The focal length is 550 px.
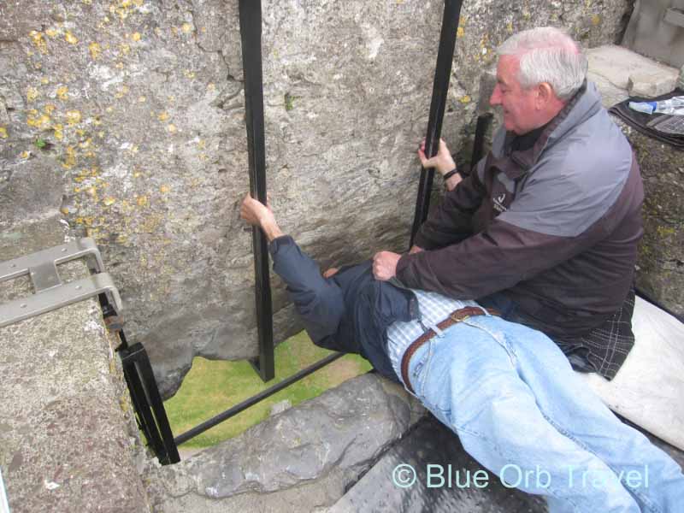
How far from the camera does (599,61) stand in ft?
9.67

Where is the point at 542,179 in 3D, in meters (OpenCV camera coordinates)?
(0.73, -0.28, 1.99)

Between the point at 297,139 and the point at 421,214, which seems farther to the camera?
the point at 421,214

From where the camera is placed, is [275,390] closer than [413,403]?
No

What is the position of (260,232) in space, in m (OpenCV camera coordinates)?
(-0.35, -0.11, 2.38)

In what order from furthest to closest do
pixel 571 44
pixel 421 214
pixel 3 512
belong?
pixel 421 214 > pixel 571 44 > pixel 3 512

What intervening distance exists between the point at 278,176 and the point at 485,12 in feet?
3.92

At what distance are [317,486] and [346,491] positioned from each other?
0.34ft

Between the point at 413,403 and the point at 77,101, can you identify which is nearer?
the point at 77,101

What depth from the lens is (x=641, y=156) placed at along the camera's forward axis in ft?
8.14

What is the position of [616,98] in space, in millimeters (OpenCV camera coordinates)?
(1346, -775, 2701)

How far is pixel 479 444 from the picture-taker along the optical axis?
5.98 ft

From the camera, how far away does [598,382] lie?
225 centimetres

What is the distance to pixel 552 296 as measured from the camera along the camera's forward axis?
225 centimetres

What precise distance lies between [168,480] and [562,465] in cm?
128

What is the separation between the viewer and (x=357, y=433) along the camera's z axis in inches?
81.3

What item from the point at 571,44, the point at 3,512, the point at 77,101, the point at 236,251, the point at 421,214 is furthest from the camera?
the point at 421,214

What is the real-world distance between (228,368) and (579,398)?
203cm

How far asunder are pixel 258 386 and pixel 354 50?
197 cm

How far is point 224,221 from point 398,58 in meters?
1.02

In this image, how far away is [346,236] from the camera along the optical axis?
289 centimetres

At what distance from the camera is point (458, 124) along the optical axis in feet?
9.30

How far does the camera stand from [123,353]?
82.0 inches
